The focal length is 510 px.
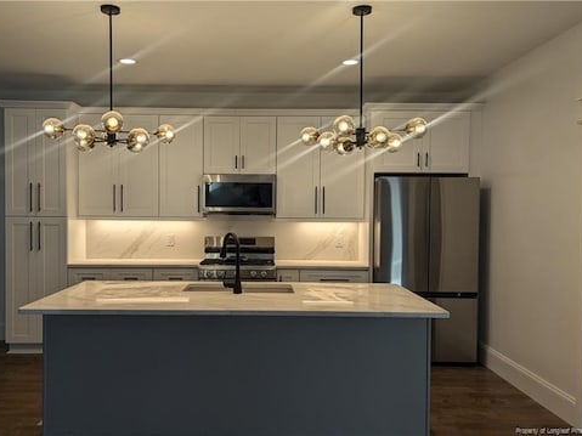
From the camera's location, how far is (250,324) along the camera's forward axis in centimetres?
288

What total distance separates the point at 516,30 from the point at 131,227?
393 centimetres

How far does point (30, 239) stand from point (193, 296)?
2.60 m

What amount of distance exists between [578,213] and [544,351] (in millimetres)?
1081

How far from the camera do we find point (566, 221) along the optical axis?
3559 mm

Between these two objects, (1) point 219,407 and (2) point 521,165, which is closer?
(1) point 219,407

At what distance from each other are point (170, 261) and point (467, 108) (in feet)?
10.6

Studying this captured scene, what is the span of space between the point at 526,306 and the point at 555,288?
1.43ft

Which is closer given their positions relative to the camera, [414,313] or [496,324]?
[414,313]

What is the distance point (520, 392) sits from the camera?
4.10 meters

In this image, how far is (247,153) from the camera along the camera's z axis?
5.07 metres

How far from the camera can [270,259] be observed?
5.17m

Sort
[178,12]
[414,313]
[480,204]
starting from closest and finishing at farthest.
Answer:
[414,313] → [178,12] → [480,204]

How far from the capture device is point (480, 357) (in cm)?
484

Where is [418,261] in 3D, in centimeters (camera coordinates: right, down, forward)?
(113, 39, 464)

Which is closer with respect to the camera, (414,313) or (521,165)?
(414,313)

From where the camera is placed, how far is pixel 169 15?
3210 mm

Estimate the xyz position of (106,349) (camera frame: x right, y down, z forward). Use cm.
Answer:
(-104, 74, 282)

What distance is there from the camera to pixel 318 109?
5107mm

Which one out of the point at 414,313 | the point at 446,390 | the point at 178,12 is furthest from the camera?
the point at 446,390

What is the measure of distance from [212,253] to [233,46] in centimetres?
218

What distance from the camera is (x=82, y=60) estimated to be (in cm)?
415

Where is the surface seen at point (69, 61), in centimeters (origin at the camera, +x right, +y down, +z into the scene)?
(-186, -132, 418)
